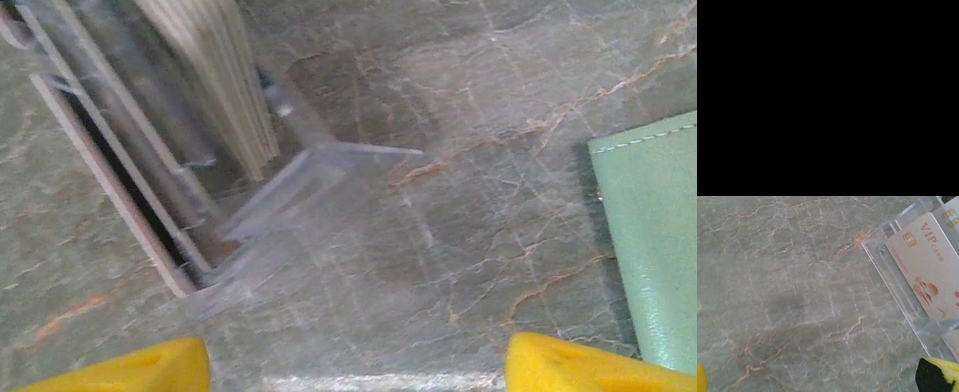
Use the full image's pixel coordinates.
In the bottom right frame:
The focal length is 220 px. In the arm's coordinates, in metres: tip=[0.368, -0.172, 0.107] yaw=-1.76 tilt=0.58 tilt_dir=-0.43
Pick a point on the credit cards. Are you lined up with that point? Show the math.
Credit cards: at (934, 265)
Spot straight below the gripper: (795, 342)
Gap right in the picture ≈ 0.107 m
Gap up in the picture ≈ 0.060 m
Picture right, in the arm's axes = (cos(yaw), sin(yaw)) = (cos(-1.76), sin(-1.76)) = (-0.188, -0.982)
Picture up, in the arm's axes = (-sin(yaw), cos(yaw)) = (0.982, -0.188)
Move = gap right × picture right + gap up × picture up = 0.107 × (-0.188, -0.982) + 0.060 × (0.982, -0.188) = (0.039, -0.116) m
Target = tip + move = (0.368, -0.172) + (0.039, -0.116) = (0.407, -0.288) m
Length of the move = √(0.039² + (-0.116)²) = 0.122 m
Lined up (within 0.02 m)? 0.122 ≥ 0.02, so no
